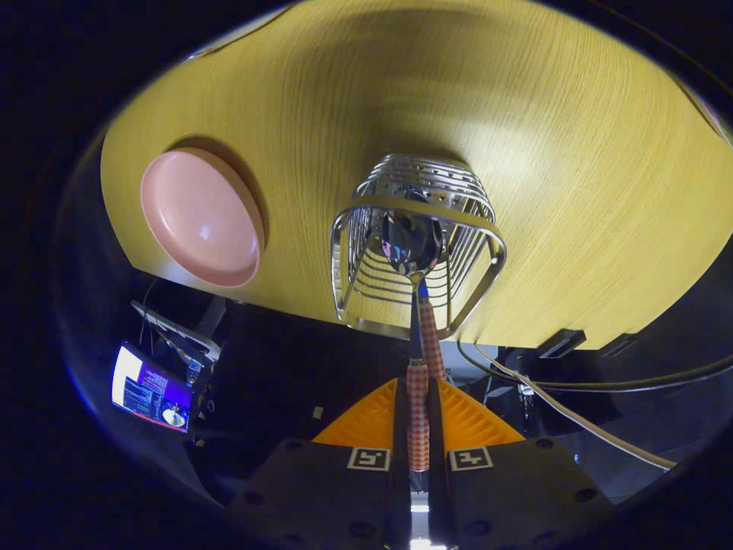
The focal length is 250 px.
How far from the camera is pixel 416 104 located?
0.411ft

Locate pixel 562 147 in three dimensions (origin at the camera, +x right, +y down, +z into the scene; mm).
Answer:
(126, -106, 111)

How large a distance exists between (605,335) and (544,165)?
1.192ft

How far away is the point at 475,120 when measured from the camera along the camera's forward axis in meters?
0.12

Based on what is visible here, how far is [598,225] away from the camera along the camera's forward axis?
5.53 inches

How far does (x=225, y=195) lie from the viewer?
0.21 metres

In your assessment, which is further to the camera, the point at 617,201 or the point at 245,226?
the point at 245,226

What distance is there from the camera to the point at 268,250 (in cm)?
27.0

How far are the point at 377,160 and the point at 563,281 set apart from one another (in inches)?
8.76

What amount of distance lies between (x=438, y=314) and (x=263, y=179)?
0.26 m

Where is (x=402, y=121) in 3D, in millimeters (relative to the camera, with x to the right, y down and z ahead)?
(17, -119, 137)

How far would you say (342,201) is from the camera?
0.20 metres

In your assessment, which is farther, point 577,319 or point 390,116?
point 577,319

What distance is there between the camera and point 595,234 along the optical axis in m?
0.15

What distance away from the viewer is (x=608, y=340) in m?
0.27

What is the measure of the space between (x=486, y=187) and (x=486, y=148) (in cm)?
3.5

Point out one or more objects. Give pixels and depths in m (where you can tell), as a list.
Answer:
- pink plate [201, 218]
- wire cutlery holder [424, 211]
- wooden tabletop [575, 153]: 0.109 m
